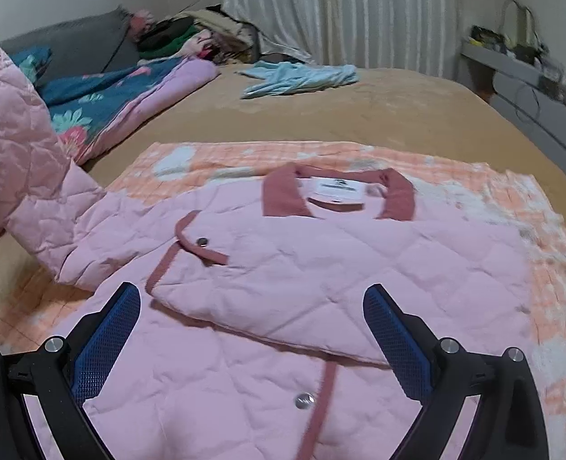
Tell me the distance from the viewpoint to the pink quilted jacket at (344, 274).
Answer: About 256 mm
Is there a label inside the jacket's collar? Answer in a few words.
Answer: Yes, a white label.
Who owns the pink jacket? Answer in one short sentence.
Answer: I can't tell from the photo who owns it.
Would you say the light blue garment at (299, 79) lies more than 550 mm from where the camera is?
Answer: Yes
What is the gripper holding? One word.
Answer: Nothing
